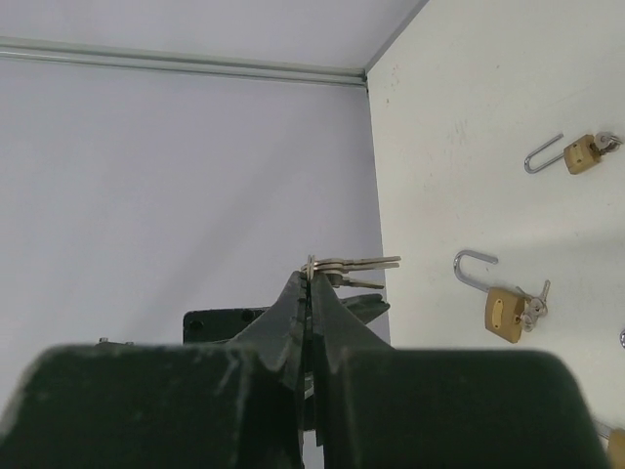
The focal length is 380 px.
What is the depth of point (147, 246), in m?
0.73
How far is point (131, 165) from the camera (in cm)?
74.1
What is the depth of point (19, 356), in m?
0.65
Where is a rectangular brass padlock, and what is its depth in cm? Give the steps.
Location: (582, 155)
Edge pixels: (575, 142), (588, 168)
Size in pixels = √((588 − 575)² + (168 − 142)²) = 29 px
Actual size ≈ 2.9 cm
Distance from the camera = focal length × actual size / size in pixels = 380 × 2.9 / 29 = 38.0 cm
